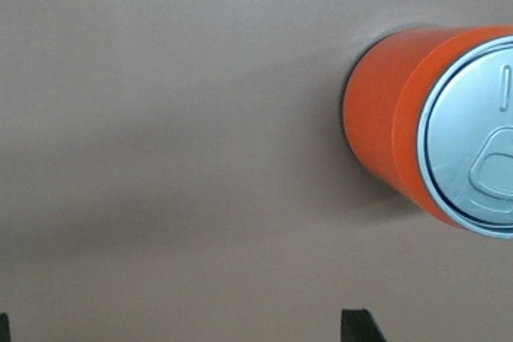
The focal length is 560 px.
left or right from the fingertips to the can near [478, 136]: right
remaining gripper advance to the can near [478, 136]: 27.9 cm
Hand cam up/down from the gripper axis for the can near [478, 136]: up
